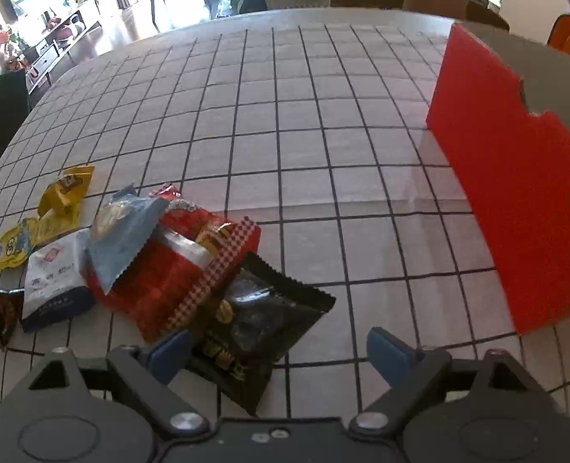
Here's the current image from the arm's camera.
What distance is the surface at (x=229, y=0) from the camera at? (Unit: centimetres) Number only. 220.6
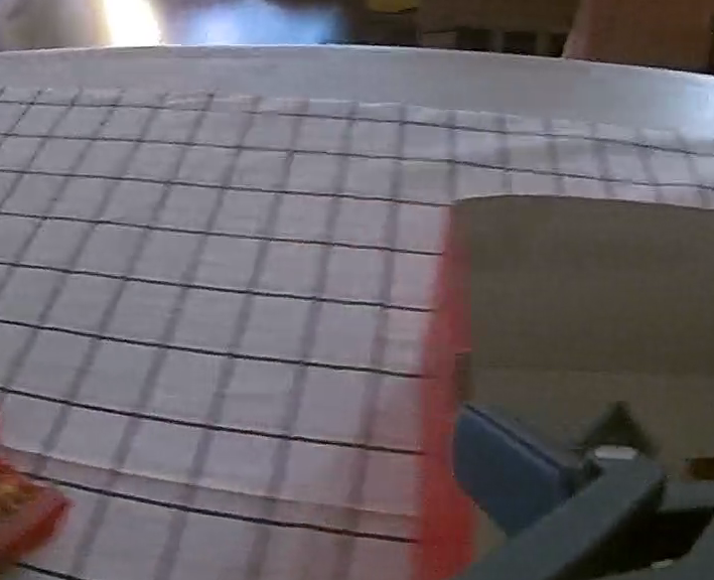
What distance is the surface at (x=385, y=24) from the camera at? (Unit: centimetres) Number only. 205.6
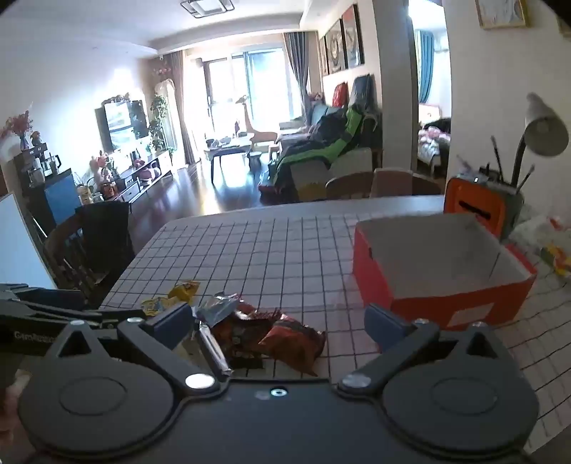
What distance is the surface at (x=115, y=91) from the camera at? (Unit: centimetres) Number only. 281.8
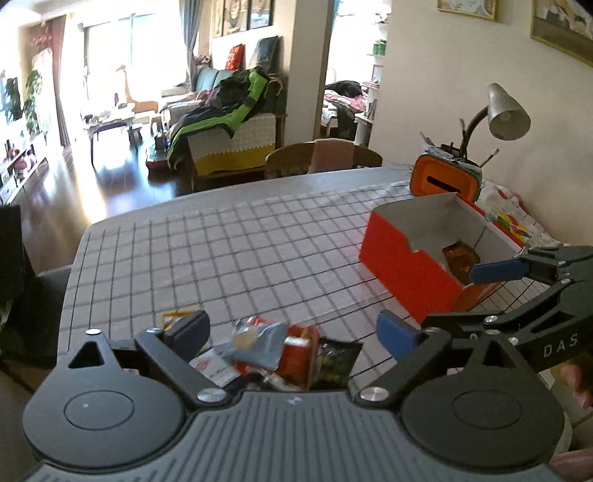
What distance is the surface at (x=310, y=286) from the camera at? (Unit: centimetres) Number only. 45.8
